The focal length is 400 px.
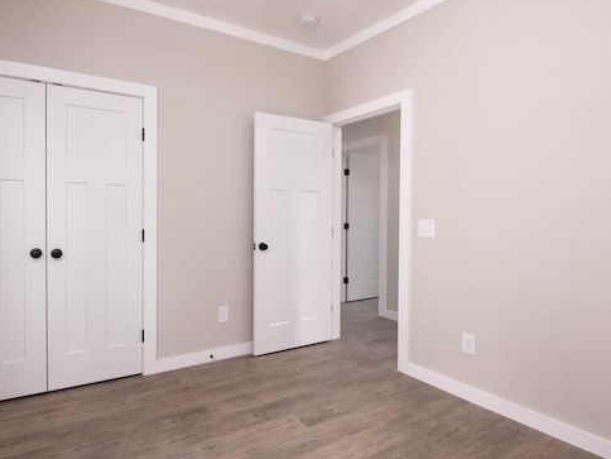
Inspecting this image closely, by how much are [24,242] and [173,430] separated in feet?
5.00

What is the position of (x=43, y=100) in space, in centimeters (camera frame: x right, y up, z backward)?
(-170, 84, -251)

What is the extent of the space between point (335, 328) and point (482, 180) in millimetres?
1973

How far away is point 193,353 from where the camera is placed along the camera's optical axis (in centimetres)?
312

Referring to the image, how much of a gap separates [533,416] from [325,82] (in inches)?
124

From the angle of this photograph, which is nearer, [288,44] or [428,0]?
[428,0]

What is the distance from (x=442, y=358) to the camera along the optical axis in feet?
9.37

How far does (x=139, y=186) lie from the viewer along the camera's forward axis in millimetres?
2852

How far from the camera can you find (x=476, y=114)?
105 inches

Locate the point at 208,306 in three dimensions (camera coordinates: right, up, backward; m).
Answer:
(-0.80, -0.64, -3.21)

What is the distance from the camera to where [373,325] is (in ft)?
14.8

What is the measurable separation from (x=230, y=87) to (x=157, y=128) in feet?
2.46

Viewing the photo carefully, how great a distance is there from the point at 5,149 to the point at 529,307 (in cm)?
331

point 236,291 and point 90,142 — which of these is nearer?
point 90,142

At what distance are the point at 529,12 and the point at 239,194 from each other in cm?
227

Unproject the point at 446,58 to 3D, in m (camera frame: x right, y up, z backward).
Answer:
(0.95, 1.15, -2.84)

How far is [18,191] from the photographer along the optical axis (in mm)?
2413

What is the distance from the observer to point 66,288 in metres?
2.58

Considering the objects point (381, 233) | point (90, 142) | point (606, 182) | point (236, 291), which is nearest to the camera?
point (606, 182)

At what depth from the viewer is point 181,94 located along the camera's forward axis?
307 cm

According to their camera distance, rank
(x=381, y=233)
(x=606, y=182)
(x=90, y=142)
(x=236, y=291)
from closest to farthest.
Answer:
(x=606, y=182) < (x=90, y=142) < (x=236, y=291) < (x=381, y=233)

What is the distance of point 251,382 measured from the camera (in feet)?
9.24
